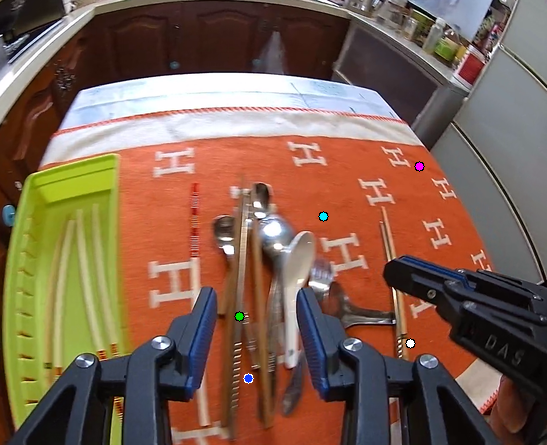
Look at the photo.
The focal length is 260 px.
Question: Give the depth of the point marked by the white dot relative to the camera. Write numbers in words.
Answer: two hundred twenty-six millimetres

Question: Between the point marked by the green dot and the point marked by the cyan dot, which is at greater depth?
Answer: the point marked by the cyan dot

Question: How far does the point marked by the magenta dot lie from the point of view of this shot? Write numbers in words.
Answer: four hundred millimetres

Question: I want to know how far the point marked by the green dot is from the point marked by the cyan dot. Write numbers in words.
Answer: one hundred forty-eight millimetres

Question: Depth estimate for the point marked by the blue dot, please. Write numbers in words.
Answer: one hundred eighty-three millimetres

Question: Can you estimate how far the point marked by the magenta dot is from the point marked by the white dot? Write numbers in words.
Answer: three hundred five millimetres

